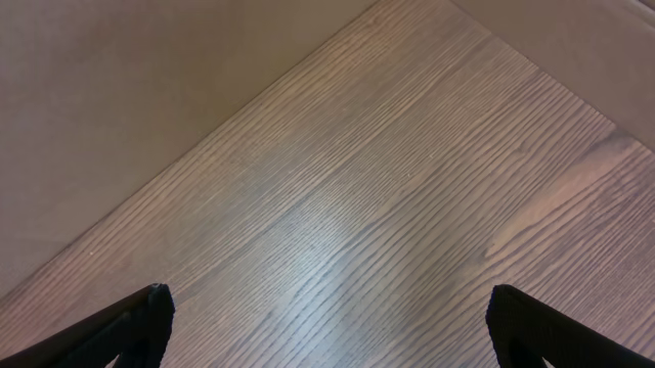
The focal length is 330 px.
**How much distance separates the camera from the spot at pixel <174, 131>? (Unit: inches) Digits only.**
17

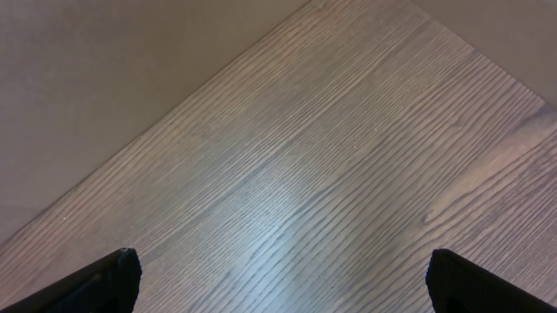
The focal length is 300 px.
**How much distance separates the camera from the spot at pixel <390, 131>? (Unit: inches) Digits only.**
18

